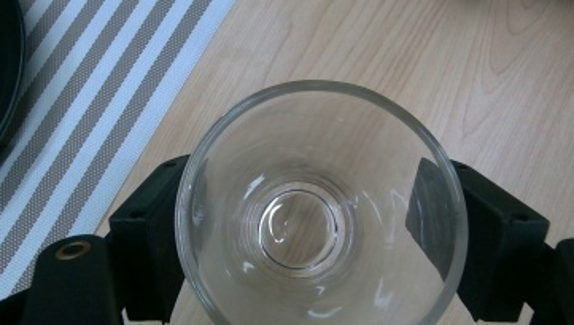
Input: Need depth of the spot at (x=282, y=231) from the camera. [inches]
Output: around 7.2 in
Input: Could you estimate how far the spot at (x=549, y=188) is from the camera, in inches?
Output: around 8.0 in
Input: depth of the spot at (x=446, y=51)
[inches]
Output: around 8.8 in
